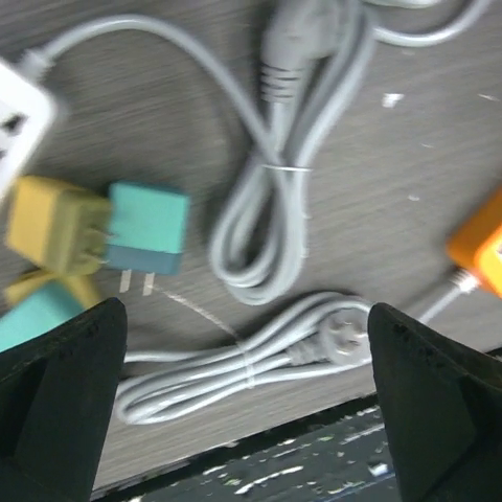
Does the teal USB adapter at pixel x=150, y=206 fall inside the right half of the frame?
No

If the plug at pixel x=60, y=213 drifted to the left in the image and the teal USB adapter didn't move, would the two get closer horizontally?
No

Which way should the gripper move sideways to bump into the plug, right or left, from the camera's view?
Left

